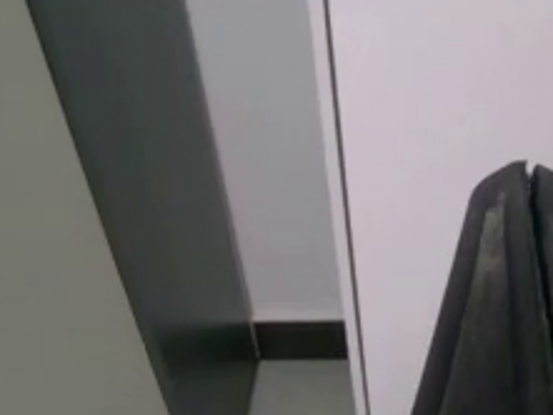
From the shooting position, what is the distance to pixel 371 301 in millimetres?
702

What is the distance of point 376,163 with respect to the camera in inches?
24.06

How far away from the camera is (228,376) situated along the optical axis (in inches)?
39.98

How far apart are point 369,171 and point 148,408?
363 mm

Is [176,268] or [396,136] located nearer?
[396,136]

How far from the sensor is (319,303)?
1.111 m

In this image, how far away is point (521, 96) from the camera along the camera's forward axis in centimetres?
55.9

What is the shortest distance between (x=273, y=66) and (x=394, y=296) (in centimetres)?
31.5

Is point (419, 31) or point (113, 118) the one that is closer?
point (419, 31)

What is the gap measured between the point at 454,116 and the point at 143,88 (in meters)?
0.292

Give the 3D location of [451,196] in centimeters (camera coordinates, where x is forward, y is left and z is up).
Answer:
(62.1, -13.2, 0.8)

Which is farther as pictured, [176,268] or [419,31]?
[176,268]

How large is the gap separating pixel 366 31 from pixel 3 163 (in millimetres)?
289

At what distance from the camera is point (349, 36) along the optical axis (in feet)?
1.804

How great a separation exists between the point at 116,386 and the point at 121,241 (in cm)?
18.1

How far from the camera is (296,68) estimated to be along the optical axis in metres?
0.891

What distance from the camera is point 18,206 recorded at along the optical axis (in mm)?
688

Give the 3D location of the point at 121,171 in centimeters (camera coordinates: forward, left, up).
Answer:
(70.6, 11.8, 2.8)

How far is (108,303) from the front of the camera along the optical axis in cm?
74.5

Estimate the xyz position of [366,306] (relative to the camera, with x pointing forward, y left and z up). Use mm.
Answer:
(707, -77, -84)

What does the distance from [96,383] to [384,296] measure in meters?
0.292
